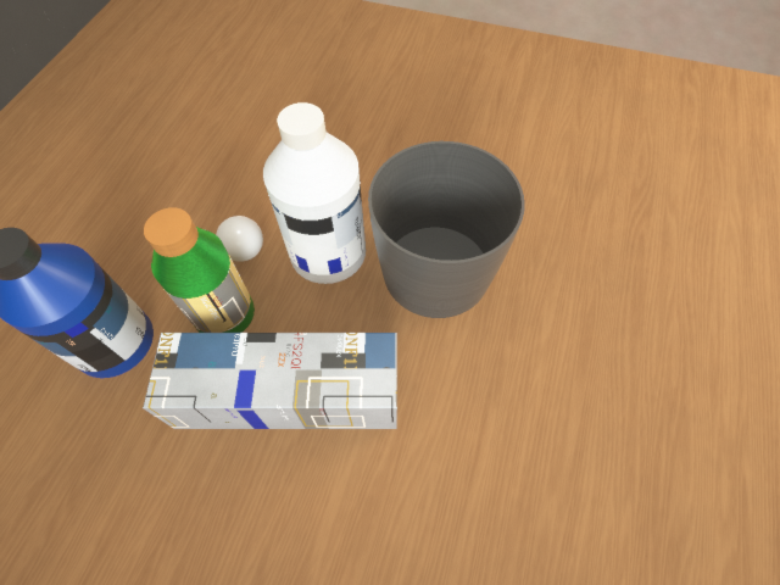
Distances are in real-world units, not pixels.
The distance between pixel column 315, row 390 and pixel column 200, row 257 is 11.8 centimetres.
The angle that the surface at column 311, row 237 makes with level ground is 90 degrees.
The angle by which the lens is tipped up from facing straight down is 29 degrees.
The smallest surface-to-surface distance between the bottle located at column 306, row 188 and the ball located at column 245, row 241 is 2.1 centimetres.
